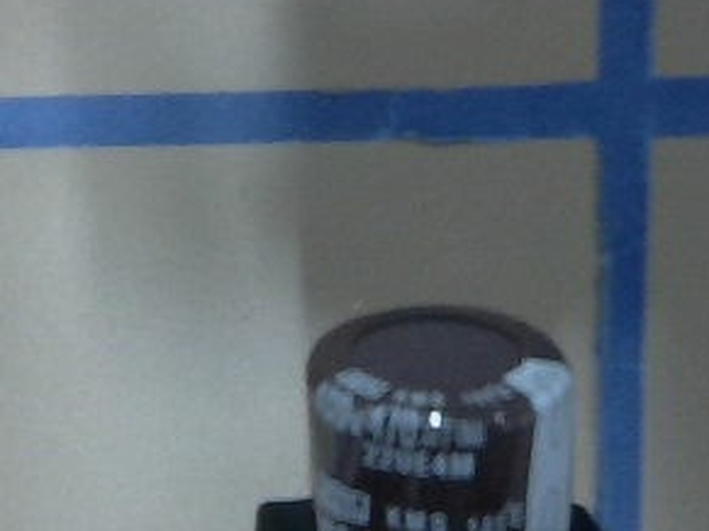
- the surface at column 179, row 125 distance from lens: 0.210 m.
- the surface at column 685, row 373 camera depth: 0.217 m.
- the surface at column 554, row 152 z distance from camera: 0.207 m.
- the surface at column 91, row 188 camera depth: 0.213 m.
